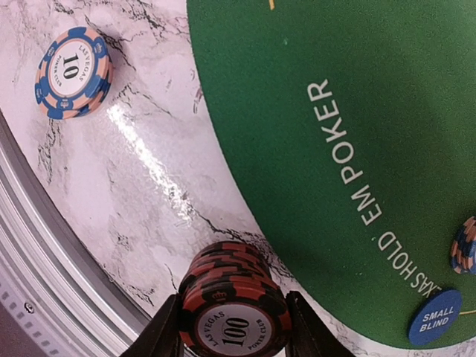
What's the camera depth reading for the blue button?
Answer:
117 mm
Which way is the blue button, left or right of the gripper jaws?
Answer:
right
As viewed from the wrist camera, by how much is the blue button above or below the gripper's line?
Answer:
50 mm down
